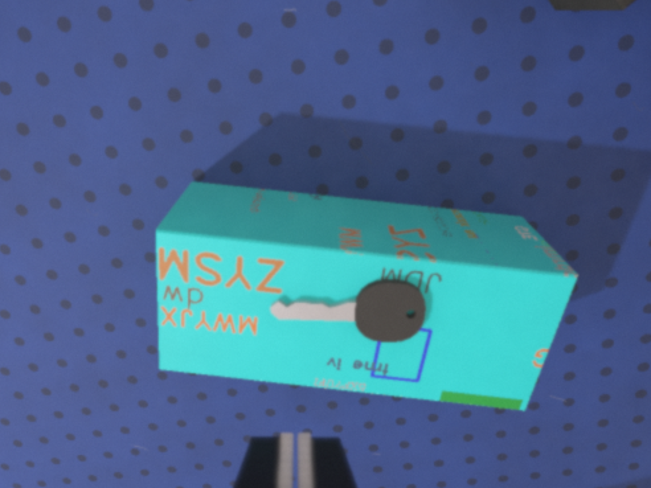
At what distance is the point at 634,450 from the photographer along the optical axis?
31.4 cm

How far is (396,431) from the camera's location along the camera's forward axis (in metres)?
0.309

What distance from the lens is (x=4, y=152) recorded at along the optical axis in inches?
9.16

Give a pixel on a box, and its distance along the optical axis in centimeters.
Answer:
[330,259], 19.1 centimeters

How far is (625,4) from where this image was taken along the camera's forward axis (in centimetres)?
16.4

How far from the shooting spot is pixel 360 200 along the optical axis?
24.3cm

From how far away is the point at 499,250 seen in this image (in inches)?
8.18

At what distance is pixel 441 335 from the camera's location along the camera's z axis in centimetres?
20.6

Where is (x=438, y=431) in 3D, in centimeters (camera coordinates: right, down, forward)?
(6.8, 11.4, 30.8)

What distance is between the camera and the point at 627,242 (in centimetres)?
25.6

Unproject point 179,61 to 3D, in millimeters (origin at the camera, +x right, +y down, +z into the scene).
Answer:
(-64, -80, 217)

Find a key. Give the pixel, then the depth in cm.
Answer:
(368,310), 19.7 cm
